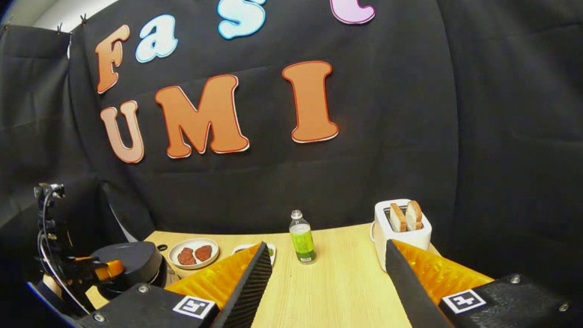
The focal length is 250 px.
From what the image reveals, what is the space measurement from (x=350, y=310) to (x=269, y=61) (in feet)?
2.752

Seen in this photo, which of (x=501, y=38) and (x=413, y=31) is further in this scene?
(x=413, y=31)

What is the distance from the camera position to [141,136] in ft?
2.911

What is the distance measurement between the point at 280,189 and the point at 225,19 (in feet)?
2.408

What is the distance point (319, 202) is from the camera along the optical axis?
2.844 feet

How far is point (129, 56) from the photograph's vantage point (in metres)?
0.773

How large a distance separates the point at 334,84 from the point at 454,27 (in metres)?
0.544

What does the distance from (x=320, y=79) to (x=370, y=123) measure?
0.234m

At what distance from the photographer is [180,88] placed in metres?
0.789

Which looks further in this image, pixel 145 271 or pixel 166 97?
pixel 166 97

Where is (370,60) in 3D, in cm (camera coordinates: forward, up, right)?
(68.5, 38.5, 25.5)

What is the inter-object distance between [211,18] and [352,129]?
27.58 inches

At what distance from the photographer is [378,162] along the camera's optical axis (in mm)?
793

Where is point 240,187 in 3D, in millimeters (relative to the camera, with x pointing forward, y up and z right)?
(887, -103, -193)

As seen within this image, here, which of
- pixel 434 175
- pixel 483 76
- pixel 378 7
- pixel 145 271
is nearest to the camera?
pixel 145 271

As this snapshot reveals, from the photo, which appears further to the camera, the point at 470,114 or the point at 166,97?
the point at 166,97

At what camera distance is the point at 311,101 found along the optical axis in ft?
2.458

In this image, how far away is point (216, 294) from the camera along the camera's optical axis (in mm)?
95

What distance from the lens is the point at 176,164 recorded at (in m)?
0.899

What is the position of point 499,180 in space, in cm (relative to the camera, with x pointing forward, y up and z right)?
(56.3, -8.8, 67.1)

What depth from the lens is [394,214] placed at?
0.513 meters

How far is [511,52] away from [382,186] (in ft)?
2.273

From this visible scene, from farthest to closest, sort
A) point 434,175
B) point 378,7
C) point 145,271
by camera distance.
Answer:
point 434,175
point 378,7
point 145,271
